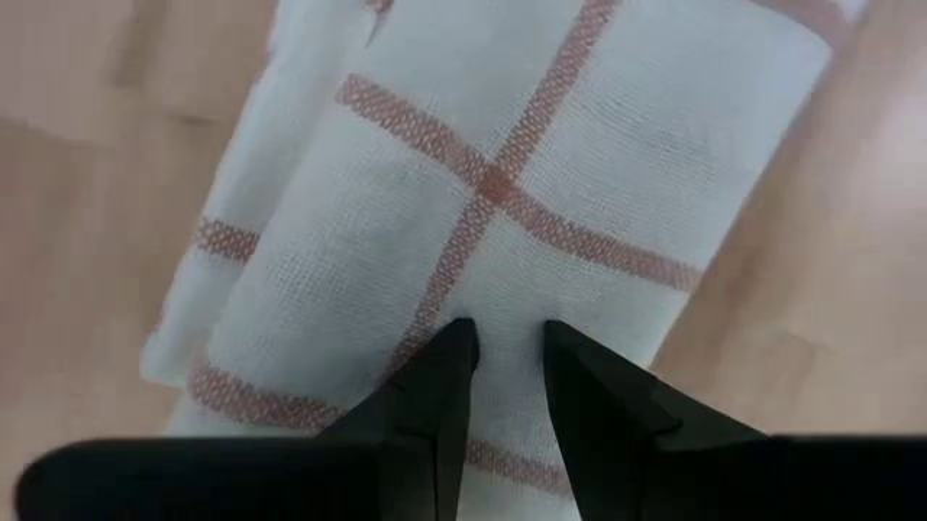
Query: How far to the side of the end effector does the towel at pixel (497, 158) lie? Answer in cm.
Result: left by 0.4 cm
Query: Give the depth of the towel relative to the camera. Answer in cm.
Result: around 10.4 cm
